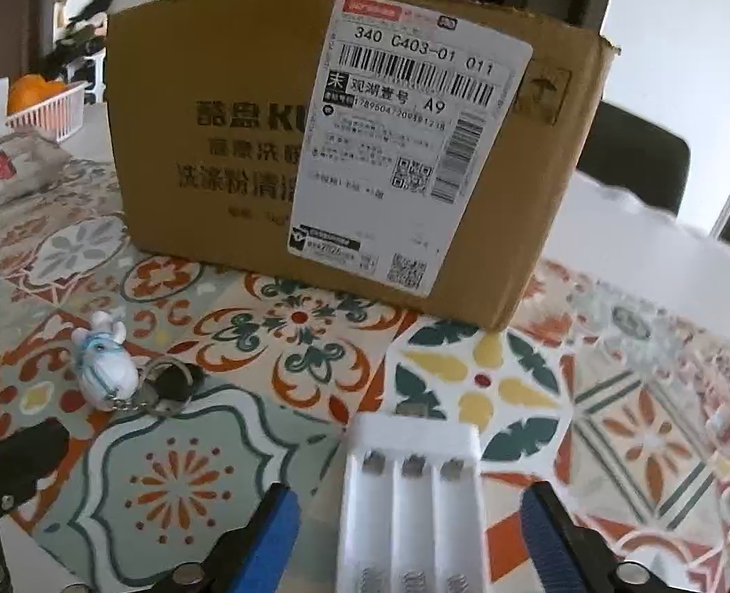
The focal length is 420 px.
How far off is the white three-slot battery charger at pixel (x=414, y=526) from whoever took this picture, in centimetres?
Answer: 11.9 centimetres.
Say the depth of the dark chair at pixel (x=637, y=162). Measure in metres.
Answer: 0.597 metres, roughly.
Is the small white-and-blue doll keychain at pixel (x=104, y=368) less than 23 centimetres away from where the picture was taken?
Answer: Yes.
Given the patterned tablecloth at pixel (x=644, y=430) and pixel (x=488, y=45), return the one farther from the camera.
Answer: I'd go with the patterned tablecloth at pixel (x=644, y=430).
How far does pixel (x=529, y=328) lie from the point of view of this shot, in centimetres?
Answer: I'd say 22.0 centimetres.
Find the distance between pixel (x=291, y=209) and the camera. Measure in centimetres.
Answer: Looks like 19.9 centimetres.
